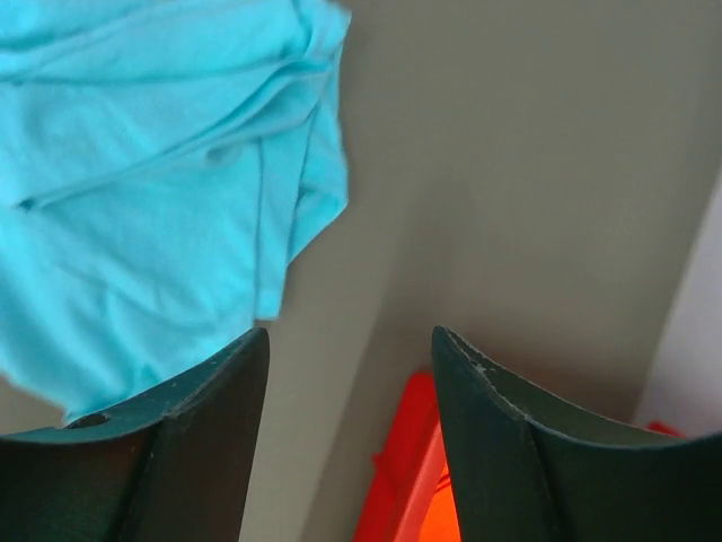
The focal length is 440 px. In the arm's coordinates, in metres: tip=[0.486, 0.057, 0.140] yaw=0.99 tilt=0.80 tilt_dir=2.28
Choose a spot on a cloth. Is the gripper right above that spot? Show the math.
Cloth: pixel (174, 163)
Where the gripper would land: (296, 286)
Offset right in the image ≈ -0.065 m
Offset up in the image ≈ 0.068 m
Image right, in the arm's axes = (cos(yaw), sin(yaw)) = (cos(0.99), sin(0.99)) = (0.549, 0.836)
Image up, in the arm's axes = (-sin(yaw), cos(yaw)) = (-0.836, 0.549)
Move = offset right * image right + offset up * image up = -0.065 * (0.549, 0.836) + 0.068 * (-0.836, 0.549) = (-0.093, -0.017) m
Target = tip + move = (0.486, 0.057) + (-0.093, -0.017) = (0.393, 0.040) m
Distance to move = sqrt((-0.093)^2 + (-0.017)^2) = 0.095 m
Lined up (within 0.02 m)? 0.095 >= 0.02, so no
